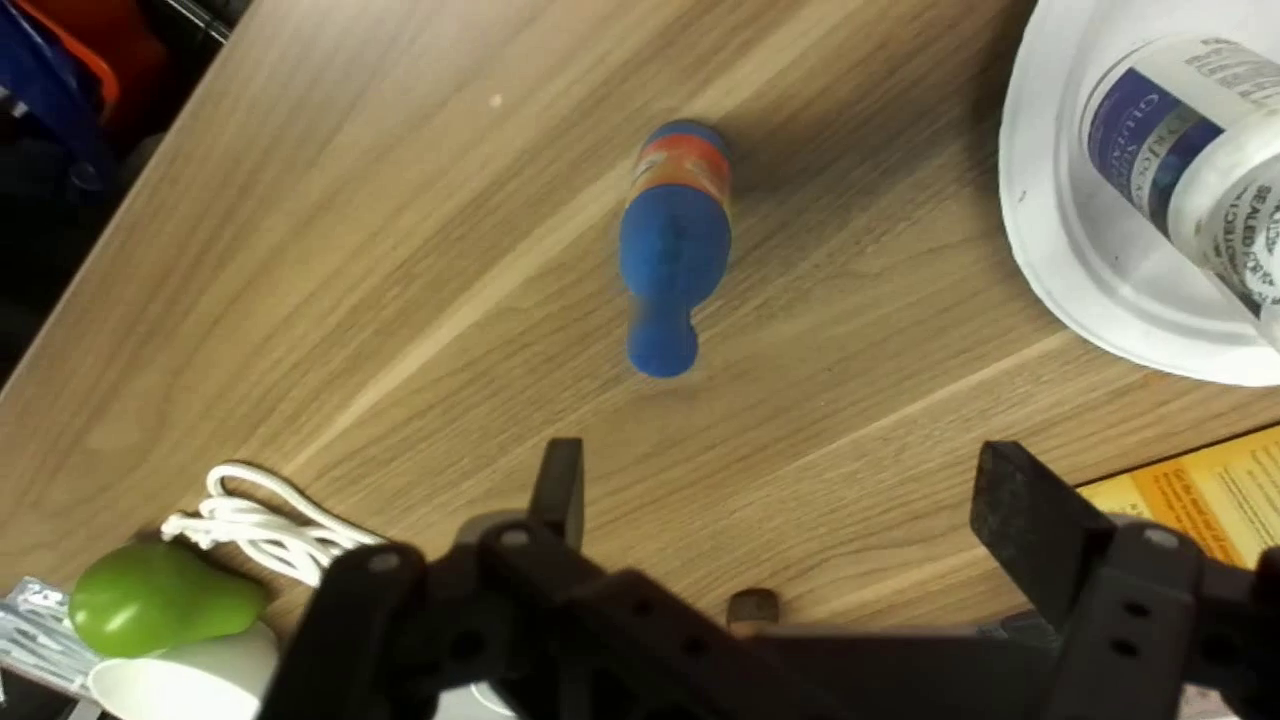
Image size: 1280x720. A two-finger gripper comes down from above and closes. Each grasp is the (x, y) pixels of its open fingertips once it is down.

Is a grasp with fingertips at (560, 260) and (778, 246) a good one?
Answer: Yes

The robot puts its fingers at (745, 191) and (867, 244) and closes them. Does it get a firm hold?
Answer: No

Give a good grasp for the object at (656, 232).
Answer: [[573, 230], [771, 315]]

